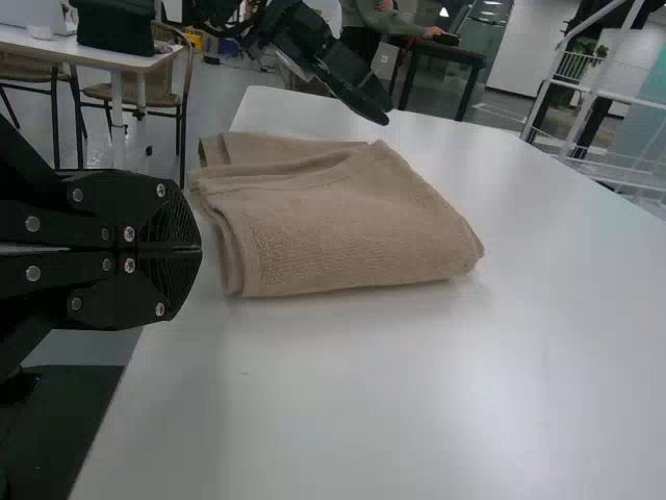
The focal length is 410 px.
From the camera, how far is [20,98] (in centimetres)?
292.3

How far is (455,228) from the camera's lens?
0.945 feet

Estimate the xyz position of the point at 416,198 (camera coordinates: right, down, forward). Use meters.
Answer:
(0.059, -0.037, 0.307)

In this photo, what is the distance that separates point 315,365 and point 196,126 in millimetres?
3396

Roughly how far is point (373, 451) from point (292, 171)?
23.0 cm

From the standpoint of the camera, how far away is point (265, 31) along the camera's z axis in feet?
1.46

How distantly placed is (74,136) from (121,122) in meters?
1.51

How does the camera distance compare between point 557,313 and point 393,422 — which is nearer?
point 393,422

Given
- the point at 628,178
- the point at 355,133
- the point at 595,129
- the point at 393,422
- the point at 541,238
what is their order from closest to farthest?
the point at 393,422 < the point at 541,238 < the point at 355,133 < the point at 628,178 < the point at 595,129

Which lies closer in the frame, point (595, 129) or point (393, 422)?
point (393, 422)

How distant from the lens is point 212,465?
0.16 metres

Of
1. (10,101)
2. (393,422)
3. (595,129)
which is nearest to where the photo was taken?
(393,422)

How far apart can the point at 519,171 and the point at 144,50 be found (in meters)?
1.15

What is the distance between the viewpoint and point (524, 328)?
279mm

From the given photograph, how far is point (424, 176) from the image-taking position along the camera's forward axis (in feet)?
1.75

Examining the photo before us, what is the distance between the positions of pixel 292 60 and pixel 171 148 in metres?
2.39

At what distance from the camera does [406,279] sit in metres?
0.28

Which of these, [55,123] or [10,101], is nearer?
[55,123]

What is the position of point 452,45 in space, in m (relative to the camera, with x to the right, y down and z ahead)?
(0.532, -0.943, 1.894)

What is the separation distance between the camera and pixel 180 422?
0.17m

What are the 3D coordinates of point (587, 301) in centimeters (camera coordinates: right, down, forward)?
(20.3, 4.4, 33.0)

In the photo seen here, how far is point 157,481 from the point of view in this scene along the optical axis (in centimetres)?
15.0

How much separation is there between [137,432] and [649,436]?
25.2 cm
